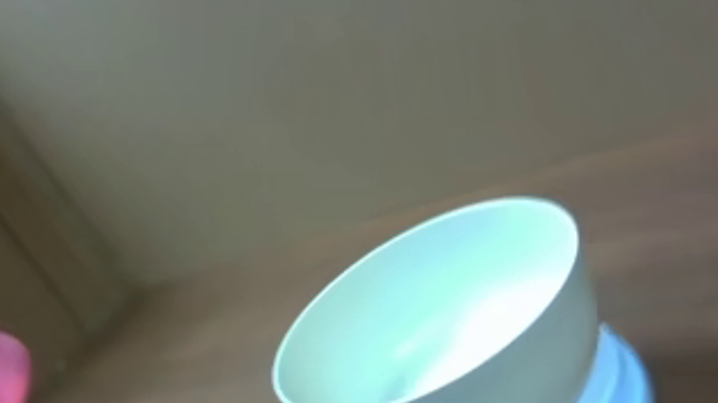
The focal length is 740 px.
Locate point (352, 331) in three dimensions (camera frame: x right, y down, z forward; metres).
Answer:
(-0.006, 0.077, 0.443)

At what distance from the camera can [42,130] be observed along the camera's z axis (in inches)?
40.45

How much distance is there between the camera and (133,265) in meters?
1.10

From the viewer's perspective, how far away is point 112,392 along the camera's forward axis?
0.81 m

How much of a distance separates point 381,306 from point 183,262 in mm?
645

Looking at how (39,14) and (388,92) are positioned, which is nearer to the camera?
(388,92)

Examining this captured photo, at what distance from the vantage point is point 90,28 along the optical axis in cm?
86.6

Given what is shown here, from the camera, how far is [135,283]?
1117 mm

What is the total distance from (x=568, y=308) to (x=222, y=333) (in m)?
0.52

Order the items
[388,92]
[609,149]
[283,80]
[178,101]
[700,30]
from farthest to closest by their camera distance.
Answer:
[178,101]
[283,80]
[388,92]
[609,149]
[700,30]

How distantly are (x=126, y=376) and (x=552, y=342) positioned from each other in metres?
0.63

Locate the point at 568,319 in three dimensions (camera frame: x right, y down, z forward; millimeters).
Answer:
(85, 50, 327)

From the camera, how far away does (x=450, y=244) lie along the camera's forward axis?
17.59 inches

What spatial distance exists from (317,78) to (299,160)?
11.0cm

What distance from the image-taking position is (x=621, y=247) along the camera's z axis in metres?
0.53

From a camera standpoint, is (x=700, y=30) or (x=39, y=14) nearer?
(x=700, y=30)

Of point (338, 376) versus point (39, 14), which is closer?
point (338, 376)

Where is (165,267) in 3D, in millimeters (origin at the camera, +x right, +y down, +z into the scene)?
(-289, 98, 1068)

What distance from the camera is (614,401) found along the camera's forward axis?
0.36m

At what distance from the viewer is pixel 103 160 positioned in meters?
1.00

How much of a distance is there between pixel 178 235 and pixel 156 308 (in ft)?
0.35

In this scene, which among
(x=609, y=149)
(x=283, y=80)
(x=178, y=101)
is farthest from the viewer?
(x=178, y=101)

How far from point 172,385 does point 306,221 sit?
0.843 ft
